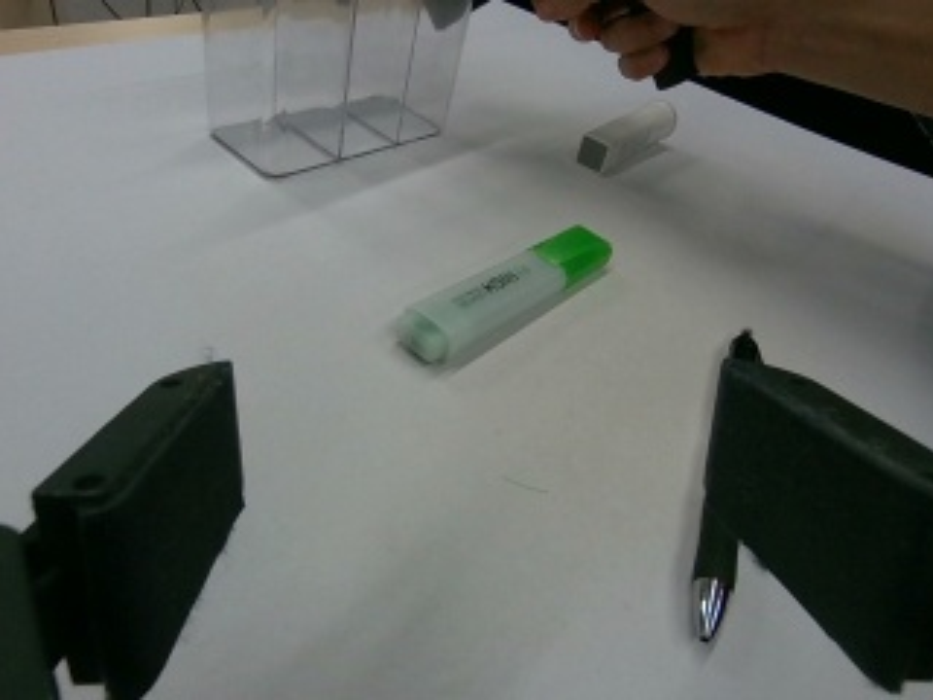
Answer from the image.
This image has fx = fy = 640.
Measured across, the glue tube located at (453, 319) comes to 0.02 m.
